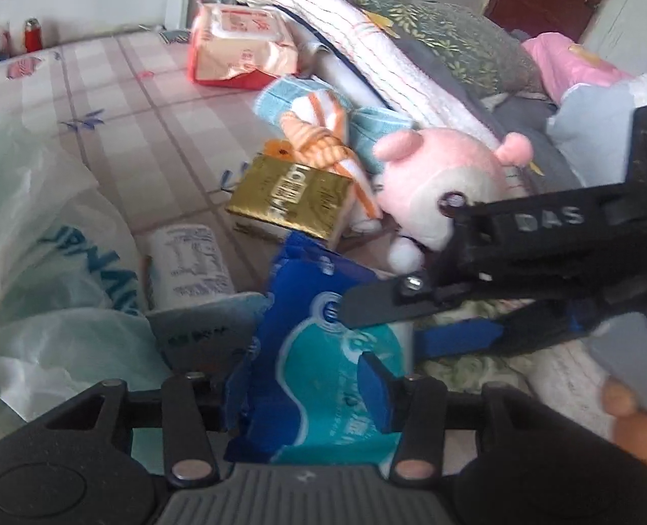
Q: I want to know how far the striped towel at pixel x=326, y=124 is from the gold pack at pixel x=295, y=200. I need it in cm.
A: ~9.8 cm
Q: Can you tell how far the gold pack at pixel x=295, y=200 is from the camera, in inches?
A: ~9.8 in
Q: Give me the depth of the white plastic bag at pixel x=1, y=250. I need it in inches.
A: ~3.8 in
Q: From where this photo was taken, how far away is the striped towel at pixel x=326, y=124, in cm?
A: ~30.7 cm
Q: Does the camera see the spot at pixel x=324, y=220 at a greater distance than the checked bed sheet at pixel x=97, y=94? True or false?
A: false
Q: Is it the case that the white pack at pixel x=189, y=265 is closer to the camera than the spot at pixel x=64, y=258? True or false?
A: false
